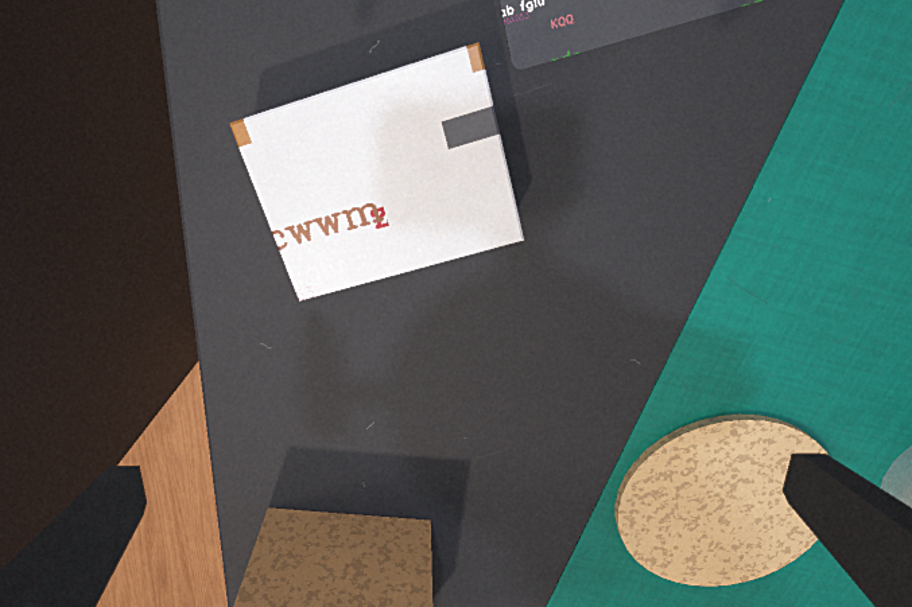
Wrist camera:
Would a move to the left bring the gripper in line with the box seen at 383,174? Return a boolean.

true

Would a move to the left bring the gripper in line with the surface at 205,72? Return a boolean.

true

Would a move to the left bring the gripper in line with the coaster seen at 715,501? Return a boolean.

false

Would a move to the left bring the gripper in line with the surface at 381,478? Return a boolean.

true

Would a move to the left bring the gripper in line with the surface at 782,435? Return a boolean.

false

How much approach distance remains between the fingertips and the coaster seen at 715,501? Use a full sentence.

Looking down the gripper's axis, the fingertips are behind the coaster seen at 715,501 by 4.8 in.

